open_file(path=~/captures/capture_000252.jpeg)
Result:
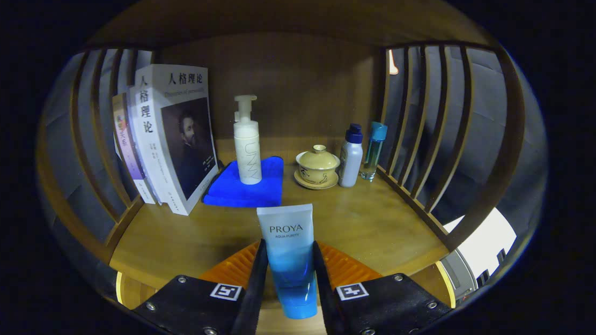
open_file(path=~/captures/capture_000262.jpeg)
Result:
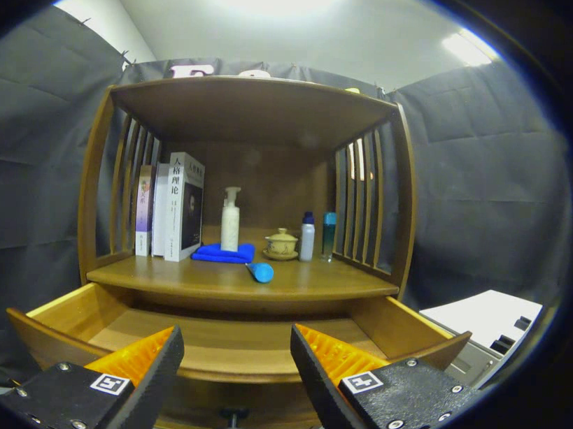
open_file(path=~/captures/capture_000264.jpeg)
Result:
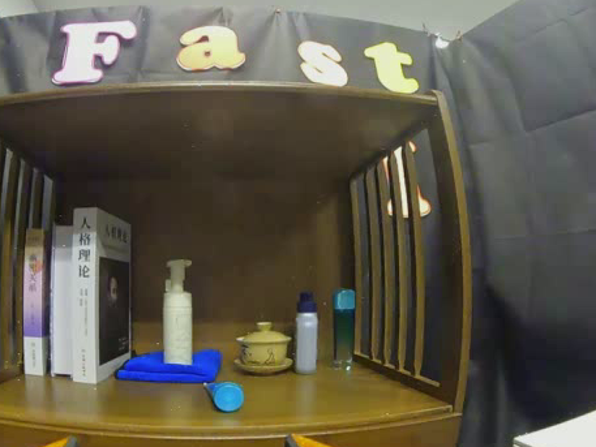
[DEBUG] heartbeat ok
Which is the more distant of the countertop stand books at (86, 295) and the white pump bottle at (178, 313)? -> It would be the white pump bottle.
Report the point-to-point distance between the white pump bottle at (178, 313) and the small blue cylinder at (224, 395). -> approx 22.1cm
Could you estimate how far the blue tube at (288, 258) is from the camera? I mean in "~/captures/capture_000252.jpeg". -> Estimated at 11.7cm.
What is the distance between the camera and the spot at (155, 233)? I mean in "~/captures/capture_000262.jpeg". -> Looks like 43.5cm.
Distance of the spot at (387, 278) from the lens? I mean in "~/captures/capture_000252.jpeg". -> Depth: 6.2cm.
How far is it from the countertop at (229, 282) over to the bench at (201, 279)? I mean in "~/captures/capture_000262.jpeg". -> Roughly 4.5cm in a straight line.
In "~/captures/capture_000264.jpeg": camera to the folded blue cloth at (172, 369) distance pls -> 52.2cm.
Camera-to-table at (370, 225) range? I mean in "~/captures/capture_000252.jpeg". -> Approximately 24.4cm.
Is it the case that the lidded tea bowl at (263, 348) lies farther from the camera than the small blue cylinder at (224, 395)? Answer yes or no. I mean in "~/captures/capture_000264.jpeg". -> Yes.
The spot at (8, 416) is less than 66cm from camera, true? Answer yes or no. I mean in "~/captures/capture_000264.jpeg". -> Yes.
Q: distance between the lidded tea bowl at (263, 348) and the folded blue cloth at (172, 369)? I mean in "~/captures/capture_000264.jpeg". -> I'd say 13.5cm.
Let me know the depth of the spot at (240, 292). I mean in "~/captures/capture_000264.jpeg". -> The spot at (240, 292) sits about 72.3cm away.
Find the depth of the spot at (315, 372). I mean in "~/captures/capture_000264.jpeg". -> That's 60.5cm.
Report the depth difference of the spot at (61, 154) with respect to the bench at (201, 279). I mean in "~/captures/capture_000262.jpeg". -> Around 25.0cm, I think.
